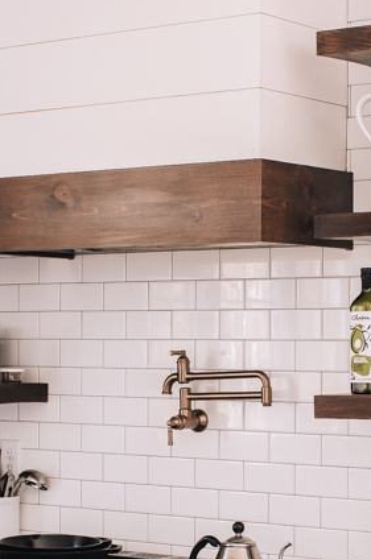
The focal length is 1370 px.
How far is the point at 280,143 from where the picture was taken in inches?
139

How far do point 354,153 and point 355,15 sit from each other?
375 mm

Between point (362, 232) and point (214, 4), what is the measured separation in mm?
699

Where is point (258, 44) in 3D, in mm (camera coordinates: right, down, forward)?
(180, -582, 3472)

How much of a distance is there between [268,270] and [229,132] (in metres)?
0.56

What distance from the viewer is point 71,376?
4346mm

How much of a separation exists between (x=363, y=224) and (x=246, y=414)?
2.59ft

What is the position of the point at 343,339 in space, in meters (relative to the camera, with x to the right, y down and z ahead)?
(0.44, 0.17, 3.78)

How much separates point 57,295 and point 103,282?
201 millimetres

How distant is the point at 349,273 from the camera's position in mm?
3778

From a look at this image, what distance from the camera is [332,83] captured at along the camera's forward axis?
375cm

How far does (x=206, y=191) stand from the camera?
3.50 meters

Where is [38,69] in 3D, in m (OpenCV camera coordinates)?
(-0.41, -0.59, 3.90)

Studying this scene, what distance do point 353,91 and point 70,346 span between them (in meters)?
1.23

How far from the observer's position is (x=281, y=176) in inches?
137

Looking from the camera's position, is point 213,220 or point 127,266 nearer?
point 213,220

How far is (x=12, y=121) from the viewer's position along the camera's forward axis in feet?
13.0

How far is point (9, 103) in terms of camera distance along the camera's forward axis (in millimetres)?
3960

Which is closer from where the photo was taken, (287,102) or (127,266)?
(287,102)

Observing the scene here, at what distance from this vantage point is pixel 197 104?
3574 millimetres
